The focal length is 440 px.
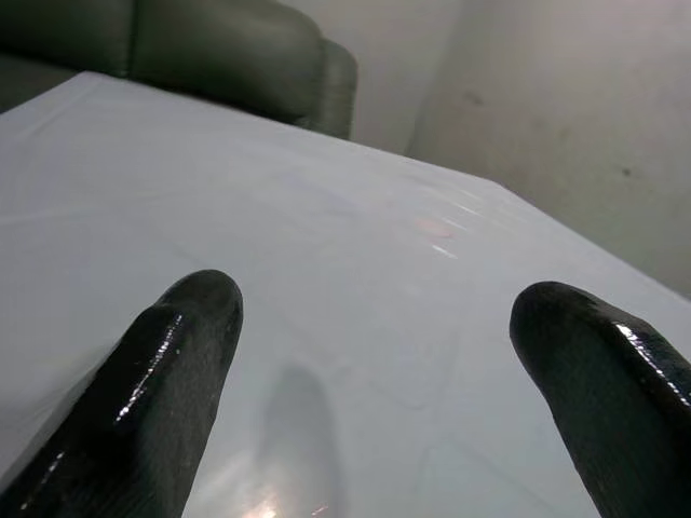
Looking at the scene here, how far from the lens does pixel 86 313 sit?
0.174m

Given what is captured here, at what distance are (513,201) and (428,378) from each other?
636 millimetres

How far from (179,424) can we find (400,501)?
103 millimetres

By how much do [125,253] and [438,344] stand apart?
0.574 feet

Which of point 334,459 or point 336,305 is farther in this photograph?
point 336,305

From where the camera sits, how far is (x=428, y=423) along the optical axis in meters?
0.184

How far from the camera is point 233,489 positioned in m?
0.128

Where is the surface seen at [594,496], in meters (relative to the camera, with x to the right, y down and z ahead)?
(0.041, 0.041, 0.073)

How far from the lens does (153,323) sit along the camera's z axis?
70 millimetres

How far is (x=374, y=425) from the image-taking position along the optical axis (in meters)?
0.172

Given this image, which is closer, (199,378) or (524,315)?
(199,378)

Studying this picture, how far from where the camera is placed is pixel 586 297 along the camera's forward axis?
0.283 ft

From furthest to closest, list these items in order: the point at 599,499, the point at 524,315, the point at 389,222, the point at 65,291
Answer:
1. the point at 389,222
2. the point at 65,291
3. the point at 524,315
4. the point at 599,499

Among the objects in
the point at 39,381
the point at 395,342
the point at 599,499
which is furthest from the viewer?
the point at 395,342

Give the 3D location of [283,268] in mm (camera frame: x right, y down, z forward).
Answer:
(-41, 7, 267)

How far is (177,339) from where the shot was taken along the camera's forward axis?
6.9cm

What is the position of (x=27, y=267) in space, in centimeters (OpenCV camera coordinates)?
(-14.0, 0.5, 18.7)

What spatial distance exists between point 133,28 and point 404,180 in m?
0.811

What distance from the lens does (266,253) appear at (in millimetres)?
277

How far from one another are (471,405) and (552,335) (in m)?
0.132

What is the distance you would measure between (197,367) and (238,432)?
0.084 m

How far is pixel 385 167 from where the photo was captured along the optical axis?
2.245 feet

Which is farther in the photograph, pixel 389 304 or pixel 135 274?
pixel 389 304
